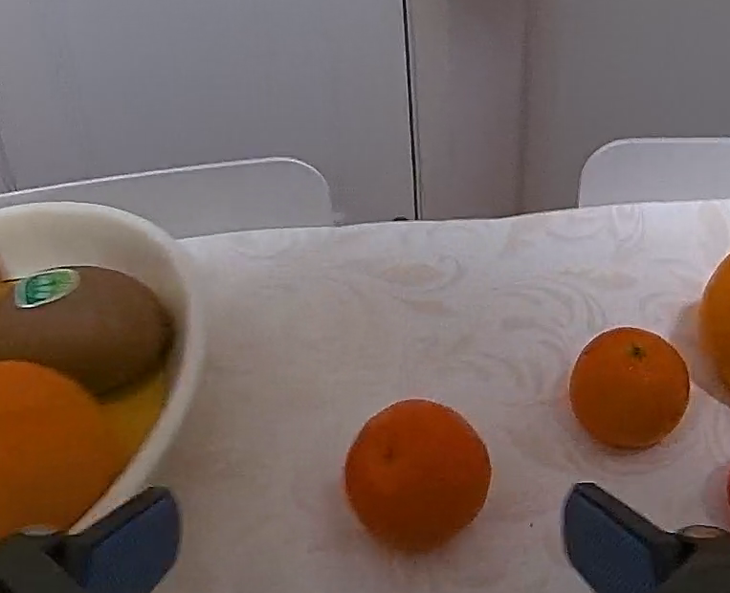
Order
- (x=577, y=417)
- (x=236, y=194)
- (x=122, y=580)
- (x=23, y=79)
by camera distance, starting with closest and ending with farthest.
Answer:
(x=122, y=580)
(x=577, y=417)
(x=236, y=194)
(x=23, y=79)

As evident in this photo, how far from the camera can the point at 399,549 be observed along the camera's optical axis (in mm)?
184

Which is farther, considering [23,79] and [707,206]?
[23,79]

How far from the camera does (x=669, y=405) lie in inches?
7.50

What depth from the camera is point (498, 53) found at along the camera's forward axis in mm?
1129

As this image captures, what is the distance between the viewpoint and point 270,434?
219mm

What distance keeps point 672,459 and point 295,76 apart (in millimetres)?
1057

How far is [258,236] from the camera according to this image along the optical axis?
0.29 m

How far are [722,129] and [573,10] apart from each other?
1.356ft

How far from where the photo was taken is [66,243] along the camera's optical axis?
0.894 ft

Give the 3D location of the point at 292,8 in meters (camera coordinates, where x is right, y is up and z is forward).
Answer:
(-0.116, 0.462, 1.070)

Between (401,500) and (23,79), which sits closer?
(401,500)

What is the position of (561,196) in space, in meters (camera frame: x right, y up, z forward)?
(0.288, 0.149, 1.015)

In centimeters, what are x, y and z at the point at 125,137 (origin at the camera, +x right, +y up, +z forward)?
(-42.7, 28.8, 120.4)

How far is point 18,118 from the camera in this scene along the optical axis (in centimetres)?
116.1

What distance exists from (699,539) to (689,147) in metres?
0.22

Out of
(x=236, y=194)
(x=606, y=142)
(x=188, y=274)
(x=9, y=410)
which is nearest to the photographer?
(x=9, y=410)

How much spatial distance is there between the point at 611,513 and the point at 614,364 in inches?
3.22

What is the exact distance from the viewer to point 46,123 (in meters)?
1.17

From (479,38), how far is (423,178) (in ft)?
0.93

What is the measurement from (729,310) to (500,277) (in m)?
0.09

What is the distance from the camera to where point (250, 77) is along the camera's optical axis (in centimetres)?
114.8

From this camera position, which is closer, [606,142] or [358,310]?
[358,310]
